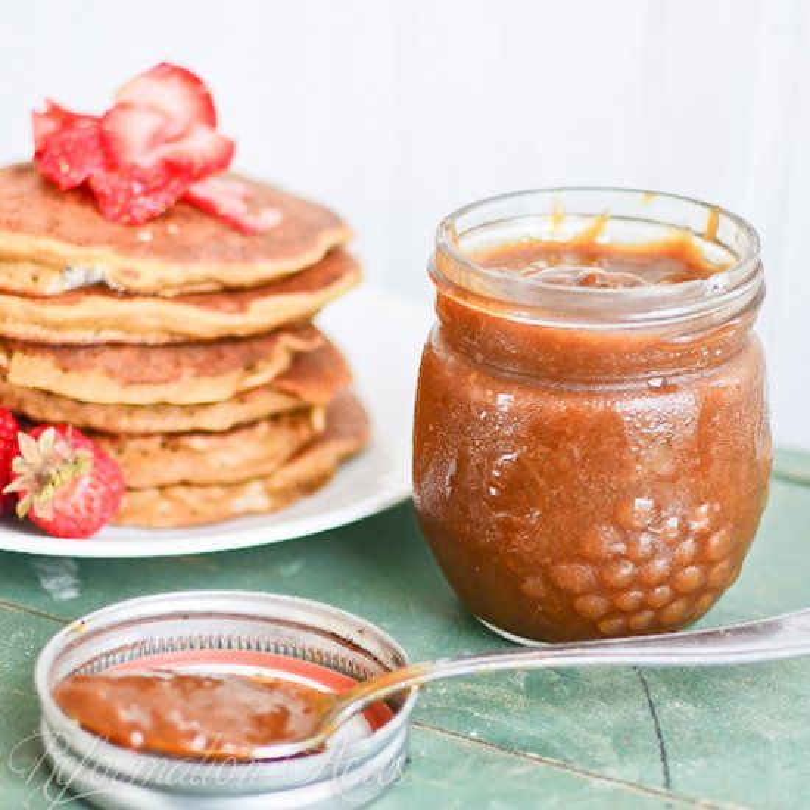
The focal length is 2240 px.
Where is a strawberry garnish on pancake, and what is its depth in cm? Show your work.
Location: (149, 153)
Opposite edges: (34, 124), (276, 212)
Apparent span = √((276 − 34)² + (212 − 124)²) = 258 px
True span ≈ 6.2 cm
Depth = focal length × true span / apparent span = 2240 × 6.2 / 258 = 53.8 cm
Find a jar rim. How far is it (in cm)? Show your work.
Location: (603, 298)
Opposite edges: (432, 256), (762, 268)
Apparent span = √((762 − 432)² + (268 − 256)²) = 330 px
True span ≈ 6.7 cm
Depth = focal length × true span / apparent span = 2240 × 6.7 / 330 = 45.5 cm
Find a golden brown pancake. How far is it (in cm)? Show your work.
Location: (255, 489)
Opposite edges: (120, 525), (367, 433)
Apparent span = √((367 − 120)² + (525 − 433)²) = 264 px
True span ≈ 6.4 cm
Depth = focal length × true span / apparent span = 2240 × 6.4 / 264 = 54.3 cm
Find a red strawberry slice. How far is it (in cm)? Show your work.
Location: (156, 143)
Opposite edges: (102, 128), (231, 158)
Apparent span = √((231 − 102)² + (158 − 128)²) = 132 px
True span ≈ 3.2 cm
Depth = focal length × true span / apparent span = 2240 × 3.2 / 132 = 54.3 cm
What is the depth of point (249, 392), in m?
0.540
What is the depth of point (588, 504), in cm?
46.0
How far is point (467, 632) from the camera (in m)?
0.492
